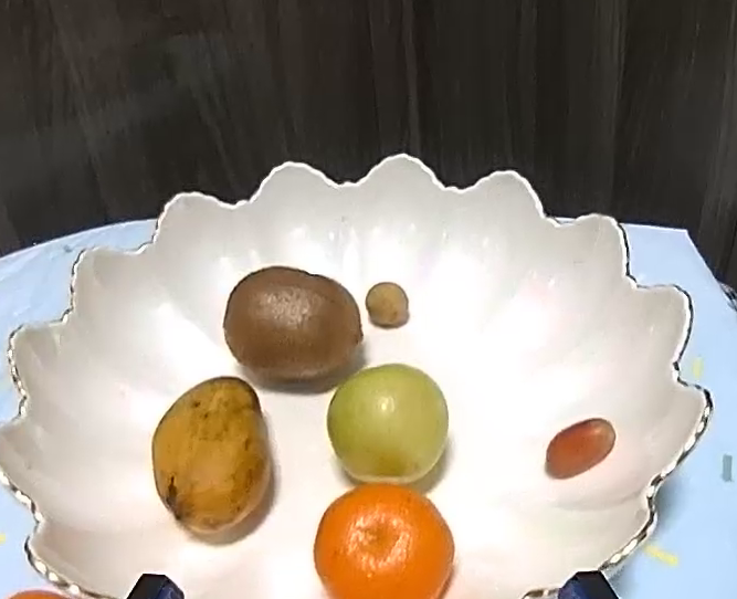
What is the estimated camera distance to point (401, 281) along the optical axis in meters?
0.36

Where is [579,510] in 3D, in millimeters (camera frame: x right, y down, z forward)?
(78, 76, 233)

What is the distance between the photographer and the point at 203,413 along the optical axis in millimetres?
263

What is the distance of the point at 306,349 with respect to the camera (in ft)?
0.98

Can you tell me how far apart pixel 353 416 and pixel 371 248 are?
14.0cm

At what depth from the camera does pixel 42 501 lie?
0.22 meters

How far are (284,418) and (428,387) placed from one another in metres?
0.08

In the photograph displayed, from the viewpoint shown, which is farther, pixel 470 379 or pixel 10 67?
pixel 10 67

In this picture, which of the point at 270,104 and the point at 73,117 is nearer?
the point at 73,117

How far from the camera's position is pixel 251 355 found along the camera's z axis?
0.30 meters

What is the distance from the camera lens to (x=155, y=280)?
34.0 cm

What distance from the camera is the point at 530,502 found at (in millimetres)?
253

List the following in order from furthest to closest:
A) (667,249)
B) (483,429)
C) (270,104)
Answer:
(270,104)
(667,249)
(483,429)

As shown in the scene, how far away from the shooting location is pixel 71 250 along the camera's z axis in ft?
1.52

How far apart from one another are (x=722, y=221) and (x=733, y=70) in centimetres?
10.6

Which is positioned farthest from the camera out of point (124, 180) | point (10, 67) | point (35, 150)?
point (124, 180)

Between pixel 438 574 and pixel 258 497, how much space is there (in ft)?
0.26

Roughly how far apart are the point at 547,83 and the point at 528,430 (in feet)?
1.12

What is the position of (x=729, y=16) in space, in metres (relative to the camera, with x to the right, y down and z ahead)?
(0.219, -0.183, 0.353)

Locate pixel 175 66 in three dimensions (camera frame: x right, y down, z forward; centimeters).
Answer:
(-16.5, -20.6, 55.2)

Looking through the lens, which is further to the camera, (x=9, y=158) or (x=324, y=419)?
(x=9, y=158)

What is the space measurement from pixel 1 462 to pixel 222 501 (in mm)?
84

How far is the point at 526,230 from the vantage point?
0.34 metres
